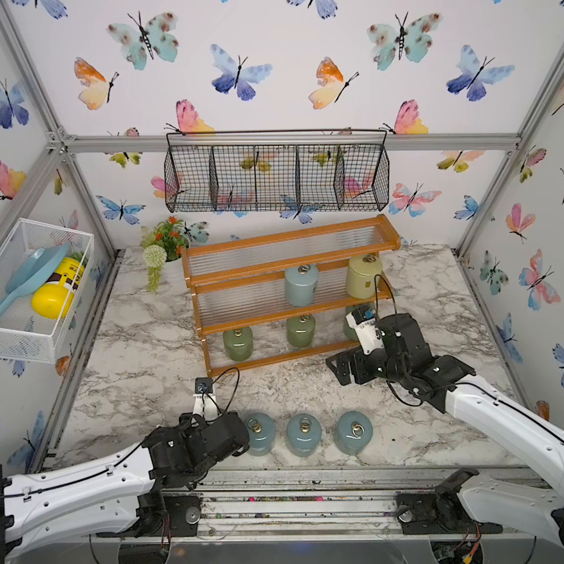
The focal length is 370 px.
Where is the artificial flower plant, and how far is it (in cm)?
(164, 241), 105.3 cm
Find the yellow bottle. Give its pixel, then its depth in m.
(54, 300), 0.710 m
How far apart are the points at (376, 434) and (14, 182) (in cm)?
100.6
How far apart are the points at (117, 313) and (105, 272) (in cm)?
22.7
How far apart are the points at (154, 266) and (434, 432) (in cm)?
82.1
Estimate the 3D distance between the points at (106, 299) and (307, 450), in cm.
73.7
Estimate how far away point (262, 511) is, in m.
0.763
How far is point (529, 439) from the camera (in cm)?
46.9
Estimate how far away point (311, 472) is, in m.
0.827
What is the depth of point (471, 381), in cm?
55.8
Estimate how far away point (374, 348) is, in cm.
73.3
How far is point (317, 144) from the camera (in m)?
0.939
